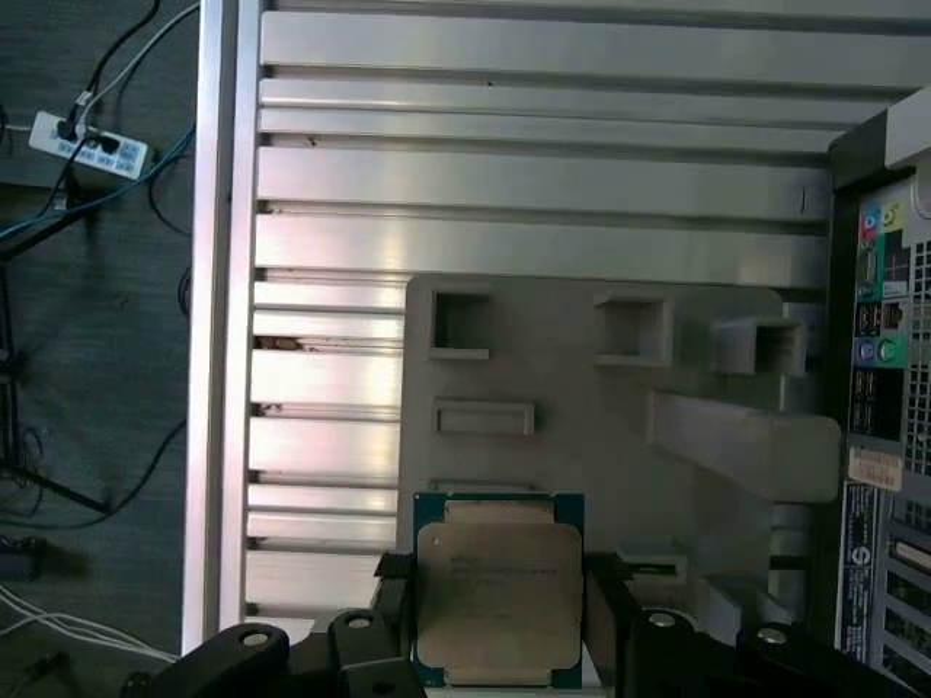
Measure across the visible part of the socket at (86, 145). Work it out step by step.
Actual span ≈ 22.7 cm
Endpoints: (32, 128), (144, 163)
Span in the image = √((144 − 32)² + (163 − 128)²) = 117 px
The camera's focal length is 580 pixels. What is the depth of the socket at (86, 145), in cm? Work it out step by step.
Distance from the camera = focal length × actual span ÷ span in the image = 580 × 22.7 ÷ 117 = 112.5 cm
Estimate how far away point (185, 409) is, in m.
1.153
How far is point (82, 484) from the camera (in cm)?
115.8
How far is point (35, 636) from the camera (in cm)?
117.5
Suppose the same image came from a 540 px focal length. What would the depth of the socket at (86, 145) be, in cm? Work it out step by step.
Distance from the camera = focal length × actual span ÷ span in the image = 540 × 22.7 ÷ 117 = 104.8 cm
